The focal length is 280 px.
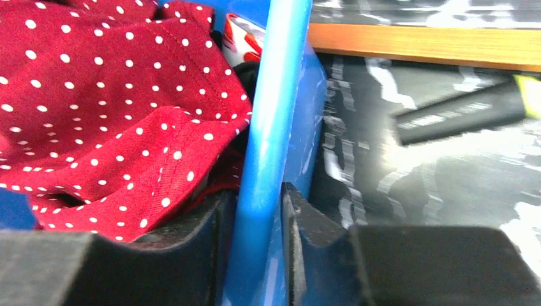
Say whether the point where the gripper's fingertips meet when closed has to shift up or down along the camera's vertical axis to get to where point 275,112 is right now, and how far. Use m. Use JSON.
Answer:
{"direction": "up", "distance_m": 0.035}

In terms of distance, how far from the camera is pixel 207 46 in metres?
0.148

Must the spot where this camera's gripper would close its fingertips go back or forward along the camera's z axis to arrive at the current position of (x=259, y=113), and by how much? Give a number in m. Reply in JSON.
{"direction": "back", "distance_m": 0.039}

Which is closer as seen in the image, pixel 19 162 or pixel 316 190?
pixel 19 162

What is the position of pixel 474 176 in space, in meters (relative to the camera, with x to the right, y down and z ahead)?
(0.135, 0.013, 0.181)

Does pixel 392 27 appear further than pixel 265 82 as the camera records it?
Yes

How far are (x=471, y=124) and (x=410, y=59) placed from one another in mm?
58

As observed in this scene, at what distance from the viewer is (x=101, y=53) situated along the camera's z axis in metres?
0.129

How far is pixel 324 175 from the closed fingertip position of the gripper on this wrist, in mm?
99

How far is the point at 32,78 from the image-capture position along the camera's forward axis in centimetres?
12.1

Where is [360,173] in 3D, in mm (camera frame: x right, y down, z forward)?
(71, 14, 218)

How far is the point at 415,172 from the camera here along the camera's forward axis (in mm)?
199

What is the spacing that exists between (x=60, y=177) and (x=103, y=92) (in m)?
0.044

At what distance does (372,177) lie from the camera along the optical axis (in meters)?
0.213

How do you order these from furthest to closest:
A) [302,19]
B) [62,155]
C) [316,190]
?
[316,190]
[62,155]
[302,19]

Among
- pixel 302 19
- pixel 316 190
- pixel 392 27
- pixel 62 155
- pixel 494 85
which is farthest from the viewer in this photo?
pixel 316 190

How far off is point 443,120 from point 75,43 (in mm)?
213

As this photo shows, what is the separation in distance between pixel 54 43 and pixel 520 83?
24.7 cm

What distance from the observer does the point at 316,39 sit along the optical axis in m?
0.215

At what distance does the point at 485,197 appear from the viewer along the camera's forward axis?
0.178 metres

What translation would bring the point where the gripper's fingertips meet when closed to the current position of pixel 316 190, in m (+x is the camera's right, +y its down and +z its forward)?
(0.047, 0.012, 0.087)

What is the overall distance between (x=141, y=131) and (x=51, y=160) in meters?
0.044

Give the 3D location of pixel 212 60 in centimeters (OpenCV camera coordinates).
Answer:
(-3.1, -5.2, 14.9)

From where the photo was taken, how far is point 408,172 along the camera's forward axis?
0.659 ft

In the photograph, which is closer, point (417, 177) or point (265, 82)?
point (265, 82)

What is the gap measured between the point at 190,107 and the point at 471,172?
0.184 m

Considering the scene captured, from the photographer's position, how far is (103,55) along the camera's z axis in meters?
0.130
